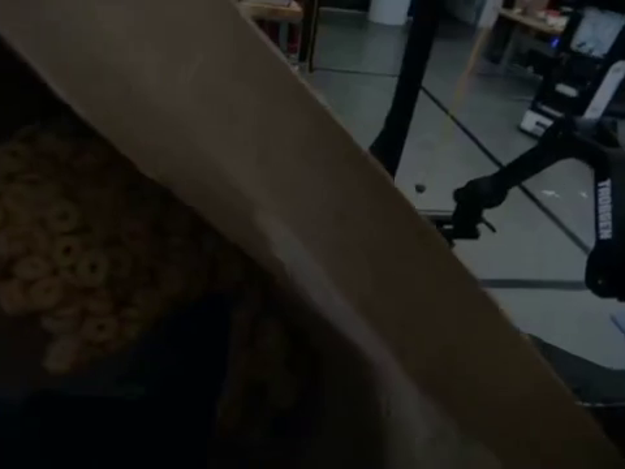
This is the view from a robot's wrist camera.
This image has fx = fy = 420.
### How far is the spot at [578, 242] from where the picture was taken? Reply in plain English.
Along the camera's viewing axis, the spot at [578, 242] is 263 cm out.

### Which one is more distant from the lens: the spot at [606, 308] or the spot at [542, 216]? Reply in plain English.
Between the spot at [606, 308] and the spot at [542, 216], the more distant from the lens is the spot at [542, 216].

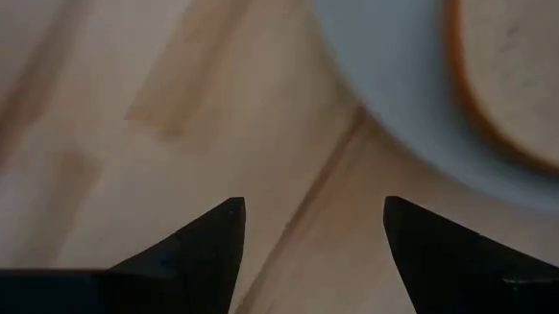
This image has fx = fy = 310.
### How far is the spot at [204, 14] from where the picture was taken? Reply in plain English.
Along the camera's viewing axis, the spot at [204, 14] is 14 cm out.

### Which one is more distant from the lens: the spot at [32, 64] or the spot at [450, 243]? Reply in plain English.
Between the spot at [32, 64] and the spot at [450, 243], the more distant from the lens is the spot at [32, 64].

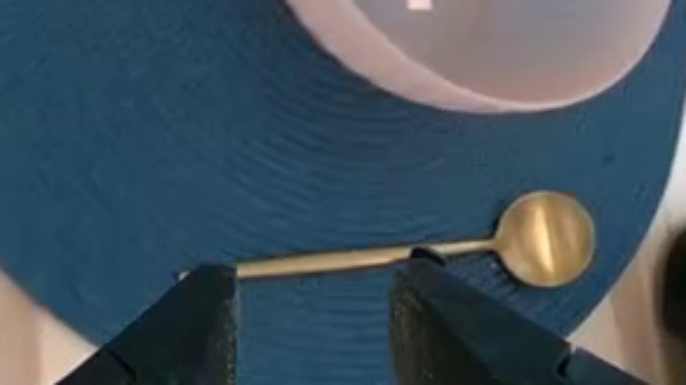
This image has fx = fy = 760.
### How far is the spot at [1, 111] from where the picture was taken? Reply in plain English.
Along the camera's viewing axis, the spot at [1, 111] is 24 cm out.

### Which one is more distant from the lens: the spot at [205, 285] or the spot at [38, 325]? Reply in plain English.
Between the spot at [205, 285] and the spot at [38, 325], the more distant from the lens is the spot at [38, 325].

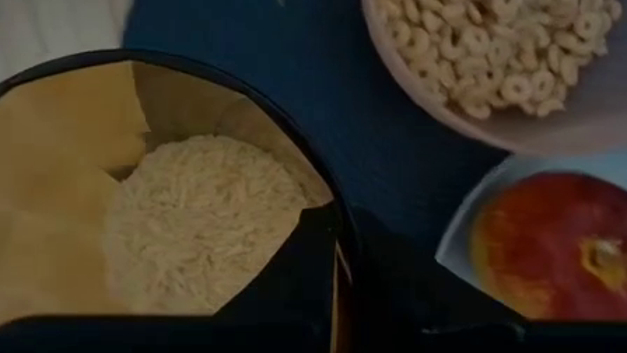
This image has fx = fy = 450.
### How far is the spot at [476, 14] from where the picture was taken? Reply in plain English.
Along the camera's viewing axis, the spot at [476, 14] is 22 cm out.

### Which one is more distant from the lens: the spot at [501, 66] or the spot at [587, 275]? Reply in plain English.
Between the spot at [501, 66] and the spot at [587, 275], the more distant from the lens is the spot at [501, 66].

